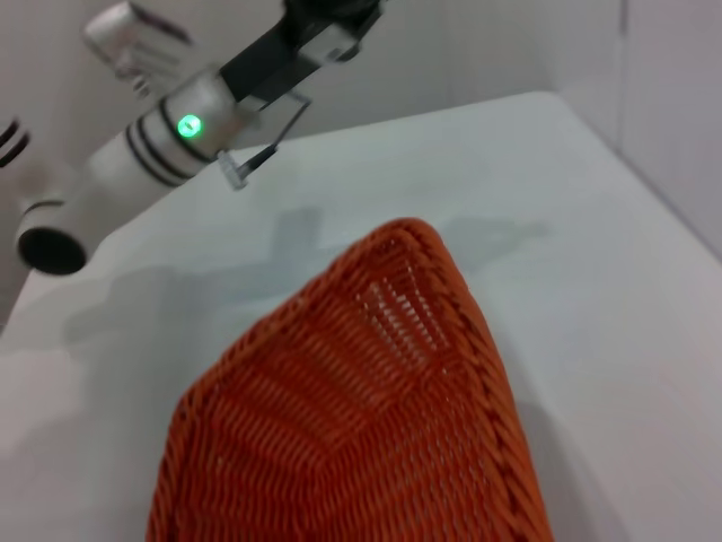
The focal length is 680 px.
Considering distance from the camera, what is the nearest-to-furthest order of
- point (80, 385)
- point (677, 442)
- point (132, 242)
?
point (677, 442), point (80, 385), point (132, 242)

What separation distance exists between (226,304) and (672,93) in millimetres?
405

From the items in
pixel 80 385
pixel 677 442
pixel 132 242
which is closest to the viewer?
pixel 677 442

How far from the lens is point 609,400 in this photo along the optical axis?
0.440 metres

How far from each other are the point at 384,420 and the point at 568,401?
0.395 ft

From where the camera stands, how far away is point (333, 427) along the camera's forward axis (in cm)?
46.2

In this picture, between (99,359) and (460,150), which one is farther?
(460,150)

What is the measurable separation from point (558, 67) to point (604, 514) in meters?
0.548

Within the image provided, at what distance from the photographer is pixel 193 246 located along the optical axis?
0.671m

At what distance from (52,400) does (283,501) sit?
0.219 meters

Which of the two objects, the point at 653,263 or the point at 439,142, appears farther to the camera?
the point at 439,142

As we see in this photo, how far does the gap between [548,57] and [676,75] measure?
28.1cm

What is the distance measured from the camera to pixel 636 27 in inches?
23.08

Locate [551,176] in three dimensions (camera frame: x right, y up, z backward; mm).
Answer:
(178, 94, -670)

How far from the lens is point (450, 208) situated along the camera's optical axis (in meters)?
0.652

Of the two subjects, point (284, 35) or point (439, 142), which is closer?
point (284, 35)

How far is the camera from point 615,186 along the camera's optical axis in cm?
63.7

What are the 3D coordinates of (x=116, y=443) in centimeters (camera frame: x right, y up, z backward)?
(-17.7, -12.0, -48.3)

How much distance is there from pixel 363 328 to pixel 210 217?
316mm

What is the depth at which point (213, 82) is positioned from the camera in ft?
1.636

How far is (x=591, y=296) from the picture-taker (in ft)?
1.710

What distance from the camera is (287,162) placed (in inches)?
30.72

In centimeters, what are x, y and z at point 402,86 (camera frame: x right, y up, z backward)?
(5.0, 28.1, -103.3)
